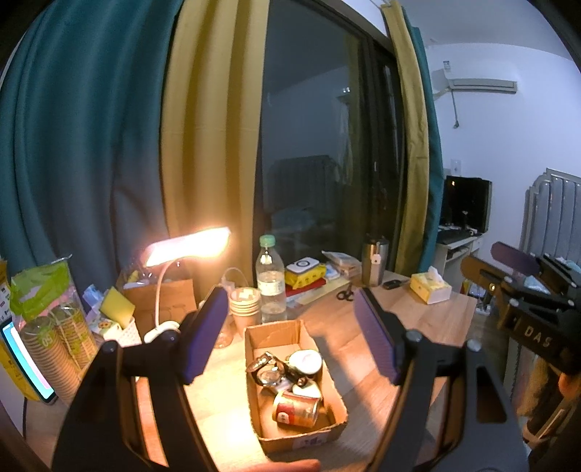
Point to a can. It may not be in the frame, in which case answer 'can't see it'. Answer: x=296, y=409
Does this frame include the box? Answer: yes
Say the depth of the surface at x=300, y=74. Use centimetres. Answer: Depth: 77.8 cm.
